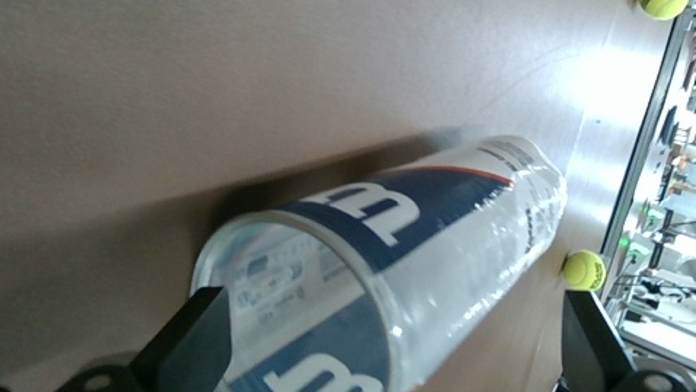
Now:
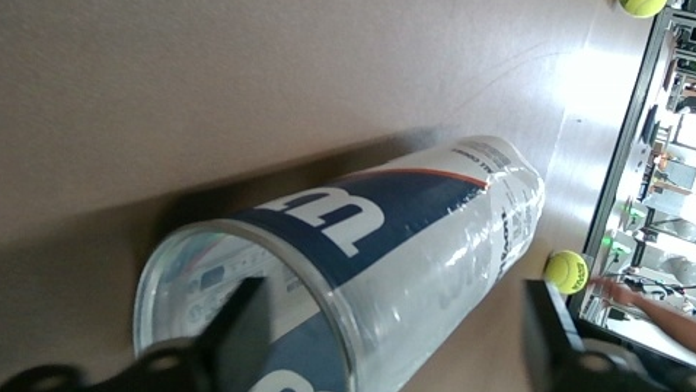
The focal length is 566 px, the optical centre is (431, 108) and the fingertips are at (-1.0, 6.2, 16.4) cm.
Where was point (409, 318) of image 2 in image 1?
[443, 305]
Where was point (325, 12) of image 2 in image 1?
[362, 18]
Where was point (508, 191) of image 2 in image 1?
[532, 189]
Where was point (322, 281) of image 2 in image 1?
[366, 267]
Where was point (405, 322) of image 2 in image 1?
[440, 308]
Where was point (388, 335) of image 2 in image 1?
[424, 320]
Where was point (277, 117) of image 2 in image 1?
[317, 117]
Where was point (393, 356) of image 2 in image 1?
[429, 340]
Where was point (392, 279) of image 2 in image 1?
[427, 267]
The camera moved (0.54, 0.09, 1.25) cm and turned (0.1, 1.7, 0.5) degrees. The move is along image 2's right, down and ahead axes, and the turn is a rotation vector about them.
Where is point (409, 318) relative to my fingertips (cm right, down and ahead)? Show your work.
In image 1: (443, 305)
Lens distortion: small
With the camera's turn undone = (443, 305) rotated by (-0.1, -1.7, -0.5) degrees = (428, 306)
Shift in x = 428 - 409 = 19 px
Pixels from centre = 428 - 431 = -3 px
Depth = (focal length * move right - pixels from centre * move ahead) / shift = (566 * 0.54 - (-3) * 1.25) / 19 = (305.64 - (-3.75)) / 19 = 309.39 / 19 = 16.3 cm
Right of the camera = (x - centre x) * depth / focal length = (409 - 431) * 16.3 / 566 = -0.6 cm
Down from the camera = (y - centre y) * depth / focal length = (318 - 108) * 16.3 / 566 = 6.0 cm
Offset = (right, down, depth) - fingertips = (-0.6, 6.0, 16.3) - (-1.0, 6.2, 16.4) = (0.4, -0.2, -0.1) cm
If I closed now, would that point be between the fingertips? yes
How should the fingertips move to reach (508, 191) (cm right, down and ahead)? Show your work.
In image 1: (532, 189)
Lens distortion: small
With the camera's turn undone = (532, 189) rotated by (-0.1, -1.7, -0.5) degrees = (515, 189)
Shift in x = 515 - 508 = 7 px, too small to triangulate
Depth: about 26.4 cm
Right of the camera = (x - centre x) * depth / focal length = (508 - 431) * 26.4 / 566 = 3.6 cm
Down from the camera = (y - centre y) * depth / focal length = (191 - 108) * 26.4 / 566 = 3.9 cm
Offset = (right, down, depth) - fingertips = (3.6, 3.9, 26.4) - (-1.0, 6.2, 16.4) = (4.6, -2.3, 10.0) cm
If I closed now, would that point be between the fingertips? no
